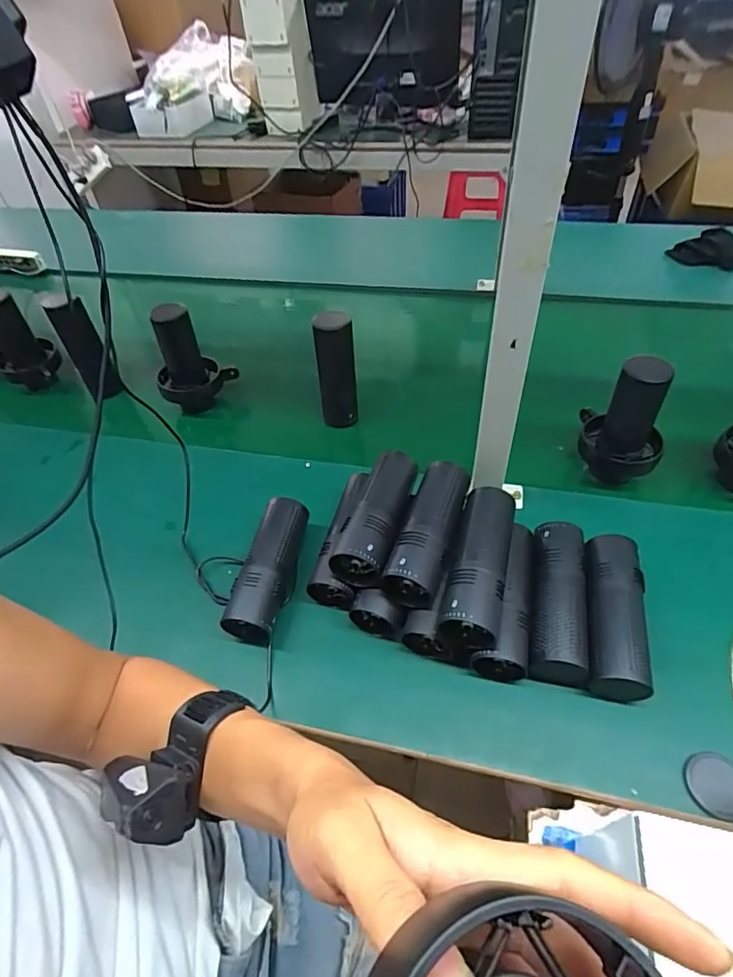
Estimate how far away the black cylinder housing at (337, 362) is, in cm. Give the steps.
Endpoints: (330, 311), (343, 428)
Real size: about 17.0 cm
Size in pixels = sqrt((343 - 330)^2 + (428 - 311)^2) = 118 px
Focal length: about 500 px
Depth = focal length * real size / size in pixels = 500 * 17.0 / 118 = 72.0 cm
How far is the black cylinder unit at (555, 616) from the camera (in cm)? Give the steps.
Endpoints: (559, 522), (559, 685)
Real size: about 17.3 cm
Size in pixels = 685 - 522 = 163 px
Depth = focal length * real size / size in pixels = 500 * 17.3 / 163 = 53.1 cm
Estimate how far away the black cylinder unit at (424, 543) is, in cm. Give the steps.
Endpoints: (457, 465), (400, 604)
Real size: about 16.3 cm
Size in pixels = sqrt((457 - 400)^2 + (604 - 465)^2) = 150 px
Depth = focal length * real size / size in pixels = 500 * 16.3 / 150 = 54.3 cm
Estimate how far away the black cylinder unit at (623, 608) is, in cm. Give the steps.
Endpoints: (616, 534), (620, 703)
Real size: about 17.6 cm
Size in pixels = sqrt((620 - 616)^2 + (703 - 534)^2) = 169 px
Depth = focal length * real size / size in pixels = 500 * 17.6 / 169 = 52.1 cm
